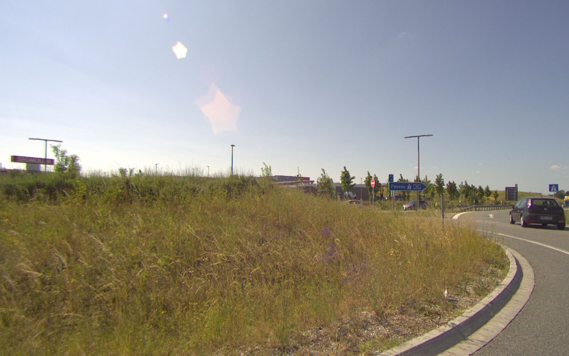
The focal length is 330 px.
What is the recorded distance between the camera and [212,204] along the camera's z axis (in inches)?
346

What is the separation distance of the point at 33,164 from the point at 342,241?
836 cm

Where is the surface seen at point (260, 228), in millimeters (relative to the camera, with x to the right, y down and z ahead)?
(-505, 1049, 7065)

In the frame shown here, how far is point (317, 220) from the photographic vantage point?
754 centimetres

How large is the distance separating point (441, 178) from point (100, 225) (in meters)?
83.2

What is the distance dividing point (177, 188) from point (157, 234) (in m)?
2.98

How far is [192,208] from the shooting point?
7.28 m

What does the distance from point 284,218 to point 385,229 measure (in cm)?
306

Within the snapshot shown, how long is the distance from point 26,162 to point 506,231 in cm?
1568

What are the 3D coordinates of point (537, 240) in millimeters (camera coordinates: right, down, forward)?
(7876, 1853, 10028)

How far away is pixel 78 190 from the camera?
816cm

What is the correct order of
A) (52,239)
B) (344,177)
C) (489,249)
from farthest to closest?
1. (344,177)
2. (489,249)
3. (52,239)

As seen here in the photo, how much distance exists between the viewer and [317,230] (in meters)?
7.16

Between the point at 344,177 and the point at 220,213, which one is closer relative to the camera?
the point at 220,213

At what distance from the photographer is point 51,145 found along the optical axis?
38.7 feet

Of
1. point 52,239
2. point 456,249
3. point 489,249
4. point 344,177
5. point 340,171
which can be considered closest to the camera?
point 52,239

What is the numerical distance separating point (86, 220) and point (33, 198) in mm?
2125

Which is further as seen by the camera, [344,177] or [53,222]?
[344,177]

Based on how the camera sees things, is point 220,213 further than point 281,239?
Yes

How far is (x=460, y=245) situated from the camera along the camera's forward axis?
21.9 feet

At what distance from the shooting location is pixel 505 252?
7.22 metres

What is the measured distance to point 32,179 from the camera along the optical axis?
832cm

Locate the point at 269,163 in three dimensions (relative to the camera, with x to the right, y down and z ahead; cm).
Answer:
(-233, -216, 5129)
